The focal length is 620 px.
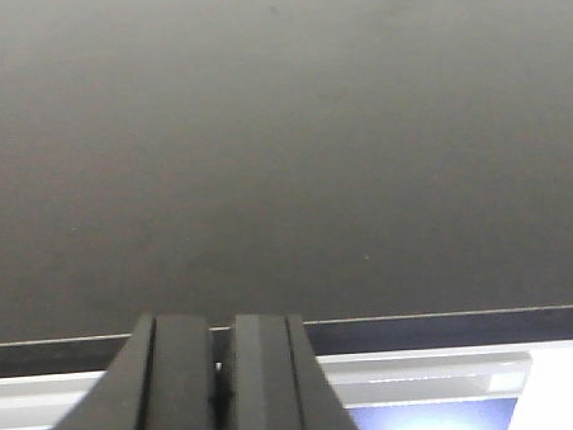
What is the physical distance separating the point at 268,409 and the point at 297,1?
24.14 inches

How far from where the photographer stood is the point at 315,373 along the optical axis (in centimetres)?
10.1

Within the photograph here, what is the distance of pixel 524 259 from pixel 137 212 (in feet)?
0.679

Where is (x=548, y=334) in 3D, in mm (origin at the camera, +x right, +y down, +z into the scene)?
(122, 56, 312)

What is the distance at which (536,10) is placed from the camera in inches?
23.57

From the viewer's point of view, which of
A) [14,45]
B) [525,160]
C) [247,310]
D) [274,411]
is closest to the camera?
[274,411]

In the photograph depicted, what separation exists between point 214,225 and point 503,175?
173 millimetres

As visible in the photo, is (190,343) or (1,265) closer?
(190,343)

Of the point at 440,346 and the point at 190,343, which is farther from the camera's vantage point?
the point at 440,346

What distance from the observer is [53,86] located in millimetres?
498

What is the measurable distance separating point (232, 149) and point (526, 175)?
0.179m

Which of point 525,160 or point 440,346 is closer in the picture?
point 440,346

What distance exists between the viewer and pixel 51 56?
1.800ft

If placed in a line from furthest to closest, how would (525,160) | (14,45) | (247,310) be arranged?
1. (14,45)
2. (525,160)
3. (247,310)

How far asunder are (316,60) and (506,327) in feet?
0.976

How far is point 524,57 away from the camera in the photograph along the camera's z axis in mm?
516

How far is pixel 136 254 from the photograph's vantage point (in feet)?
1.078

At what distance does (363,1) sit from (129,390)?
1.979 feet

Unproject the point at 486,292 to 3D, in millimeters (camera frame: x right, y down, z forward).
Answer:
(93, 36, 307)

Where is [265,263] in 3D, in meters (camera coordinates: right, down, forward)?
(-0.011, 0.025, 0.322)

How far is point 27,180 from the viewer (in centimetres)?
38.7

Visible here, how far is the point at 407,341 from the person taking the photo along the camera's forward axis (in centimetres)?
29.7

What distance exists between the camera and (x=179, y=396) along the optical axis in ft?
0.313
